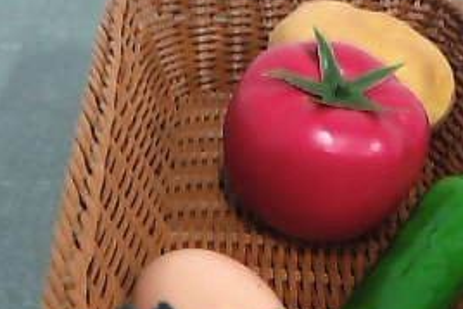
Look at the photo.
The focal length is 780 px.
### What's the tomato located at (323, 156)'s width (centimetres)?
The breadth of the tomato located at (323, 156) is about 7.7 cm.

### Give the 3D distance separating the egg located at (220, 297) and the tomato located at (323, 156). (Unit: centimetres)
distance from the egg located at (220, 297) to the tomato located at (323, 156) is roughly 7.4 cm

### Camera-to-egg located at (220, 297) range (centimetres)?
The z-distance from the camera to the egg located at (220, 297) is 24.7 cm.

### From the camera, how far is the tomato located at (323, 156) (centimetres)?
From the lens, the tomato located at (323, 156) is about 29.0 cm away.

